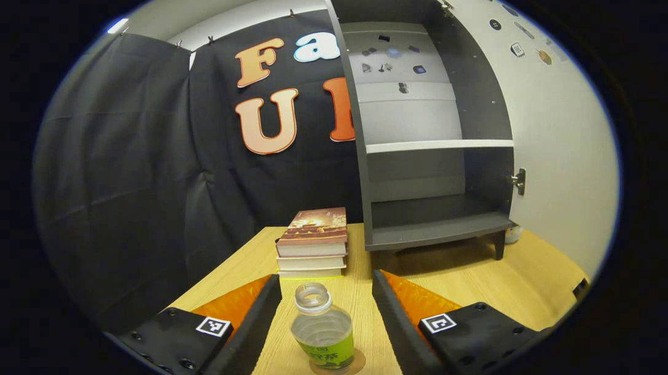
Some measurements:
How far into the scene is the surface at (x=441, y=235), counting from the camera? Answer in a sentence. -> The range from the camera to the surface at (x=441, y=235) is 335 millimeters.
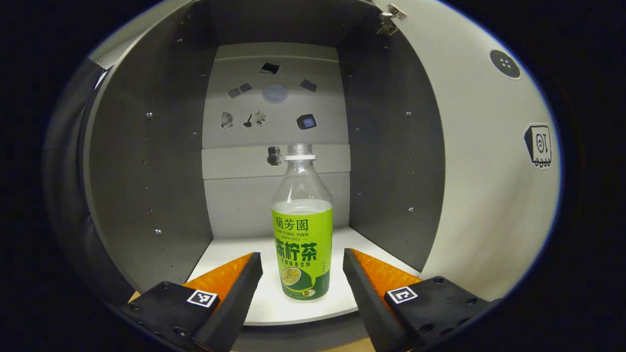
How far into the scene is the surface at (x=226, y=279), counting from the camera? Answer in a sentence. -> The range from the camera to the surface at (x=226, y=279) is 87 millimeters.
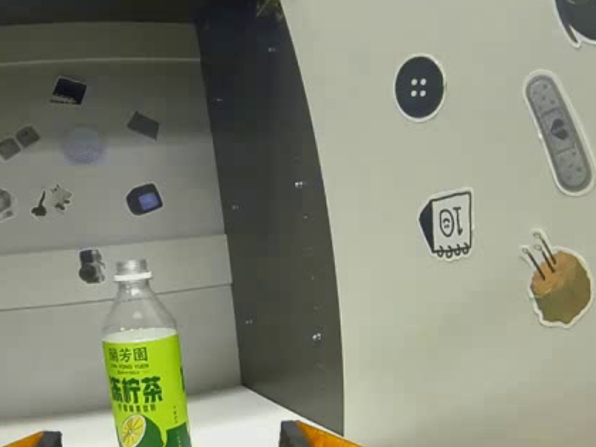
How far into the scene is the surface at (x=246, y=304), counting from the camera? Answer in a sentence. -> The range from the camera to the surface at (x=246, y=304) is 577 millimeters.
